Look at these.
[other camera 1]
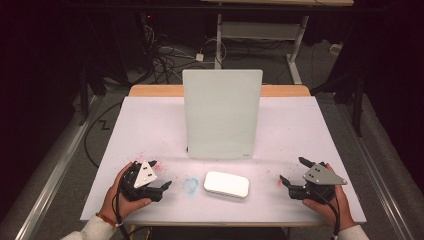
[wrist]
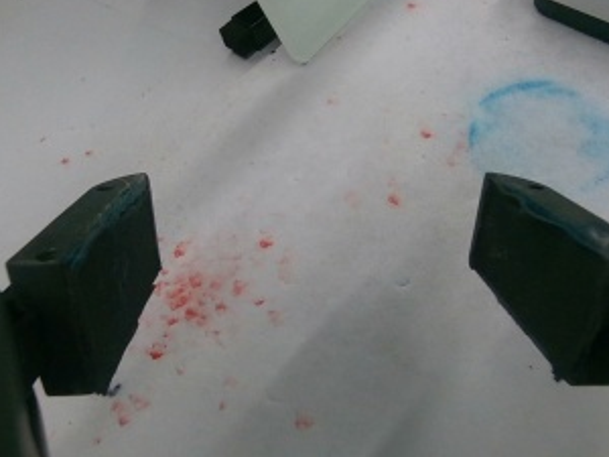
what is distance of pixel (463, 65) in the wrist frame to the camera 17.0cm
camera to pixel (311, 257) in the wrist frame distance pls 14.5cm
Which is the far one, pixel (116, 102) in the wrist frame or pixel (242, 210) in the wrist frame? Pixel (116, 102) in the wrist frame
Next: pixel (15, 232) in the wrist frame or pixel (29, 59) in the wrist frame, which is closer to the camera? Pixel (15, 232) in the wrist frame
